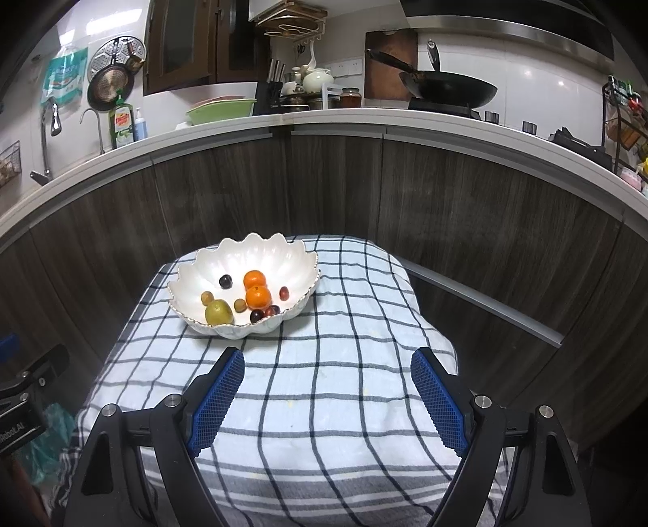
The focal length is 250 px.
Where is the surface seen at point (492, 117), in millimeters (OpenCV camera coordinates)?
(372, -366, 379)

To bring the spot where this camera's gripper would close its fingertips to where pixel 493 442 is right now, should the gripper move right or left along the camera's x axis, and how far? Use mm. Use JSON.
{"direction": "right", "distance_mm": 47}

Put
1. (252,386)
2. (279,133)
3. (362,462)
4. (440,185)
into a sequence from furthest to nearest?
(279,133)
(440,185)
(252,386)
(362,462)

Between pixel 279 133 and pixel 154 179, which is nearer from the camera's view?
pixel 154 179

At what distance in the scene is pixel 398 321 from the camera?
15.62 inches

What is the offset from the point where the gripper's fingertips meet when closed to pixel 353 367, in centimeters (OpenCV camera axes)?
(3.7, 8.5, 20.7)

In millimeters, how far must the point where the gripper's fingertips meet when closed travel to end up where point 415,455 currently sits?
201

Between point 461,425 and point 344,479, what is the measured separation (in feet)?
0.72

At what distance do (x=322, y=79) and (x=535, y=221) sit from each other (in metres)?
1.09

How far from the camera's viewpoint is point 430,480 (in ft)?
0.61

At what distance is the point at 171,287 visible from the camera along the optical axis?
15.41 inches

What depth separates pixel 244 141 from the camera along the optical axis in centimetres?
65.0

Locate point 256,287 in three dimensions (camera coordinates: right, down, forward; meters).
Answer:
(-0.121, 0.012, 0.423)

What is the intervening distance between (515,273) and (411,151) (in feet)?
1.19

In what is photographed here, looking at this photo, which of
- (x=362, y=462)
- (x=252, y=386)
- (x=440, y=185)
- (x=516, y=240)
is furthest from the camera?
(x=440, y=185)

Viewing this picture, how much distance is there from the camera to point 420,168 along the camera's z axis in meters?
0.50

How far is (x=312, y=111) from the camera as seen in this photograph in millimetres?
589

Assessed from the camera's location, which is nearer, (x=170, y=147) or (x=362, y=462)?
(x=362, y=462)

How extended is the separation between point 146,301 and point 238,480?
0.42 meters

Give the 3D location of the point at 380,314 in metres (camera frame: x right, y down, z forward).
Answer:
(0.090, 0.058, 0.413)

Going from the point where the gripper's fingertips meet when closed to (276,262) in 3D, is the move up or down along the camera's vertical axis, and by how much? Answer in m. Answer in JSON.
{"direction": "up", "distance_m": 0.074}

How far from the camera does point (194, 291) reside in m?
0.45

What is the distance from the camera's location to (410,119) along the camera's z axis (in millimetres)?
430

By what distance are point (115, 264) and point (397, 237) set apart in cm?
77.3

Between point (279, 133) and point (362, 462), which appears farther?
point (279, 133)

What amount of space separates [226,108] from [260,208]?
0.48 metres

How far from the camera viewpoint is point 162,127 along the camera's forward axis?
79.3cm
